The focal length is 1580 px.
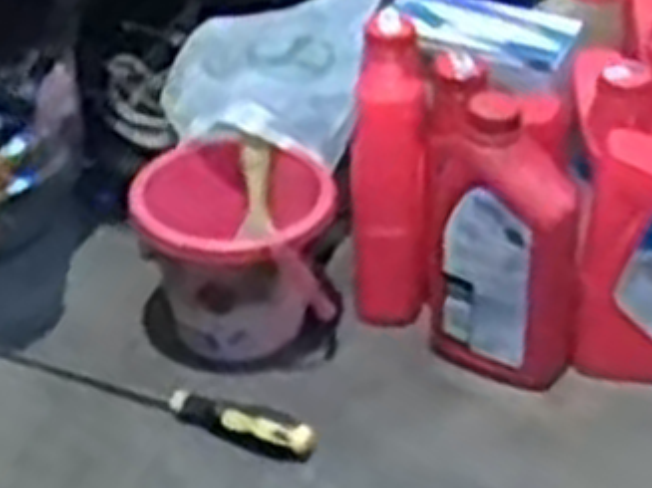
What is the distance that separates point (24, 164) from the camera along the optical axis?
58.16 inches

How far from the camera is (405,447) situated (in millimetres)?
1206

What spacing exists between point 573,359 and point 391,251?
0.567 ft

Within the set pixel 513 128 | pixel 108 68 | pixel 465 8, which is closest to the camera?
pixel 513 128

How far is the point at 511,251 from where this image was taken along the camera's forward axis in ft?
3.964

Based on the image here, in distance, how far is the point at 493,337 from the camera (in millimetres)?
1264

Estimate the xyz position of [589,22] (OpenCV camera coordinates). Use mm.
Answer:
(229, -194, 1364)

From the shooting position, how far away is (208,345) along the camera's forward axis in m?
1.300

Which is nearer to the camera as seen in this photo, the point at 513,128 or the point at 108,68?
the point at 513,128

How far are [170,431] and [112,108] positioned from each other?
445 mm

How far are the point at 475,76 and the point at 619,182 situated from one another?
0.478 feet

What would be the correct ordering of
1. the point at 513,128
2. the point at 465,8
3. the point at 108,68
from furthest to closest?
the point at 108,68 → the point at 465,8 → the point at 513,128

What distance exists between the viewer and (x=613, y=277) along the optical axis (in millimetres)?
1214

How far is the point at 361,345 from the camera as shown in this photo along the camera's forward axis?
130.5cm

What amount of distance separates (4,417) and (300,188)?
0.286 m

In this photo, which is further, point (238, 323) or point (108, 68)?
point (108, 68)

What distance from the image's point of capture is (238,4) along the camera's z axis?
1574mm

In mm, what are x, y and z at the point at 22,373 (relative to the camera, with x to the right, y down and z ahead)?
(-225, 97, 1236)

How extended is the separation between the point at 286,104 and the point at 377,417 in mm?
277

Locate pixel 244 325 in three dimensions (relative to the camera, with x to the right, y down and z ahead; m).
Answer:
(-0.064, 0.065, 1.279)

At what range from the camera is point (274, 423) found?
1204 millimetres

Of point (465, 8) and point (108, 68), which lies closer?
point (465, 8)

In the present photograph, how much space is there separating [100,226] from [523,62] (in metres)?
0.435
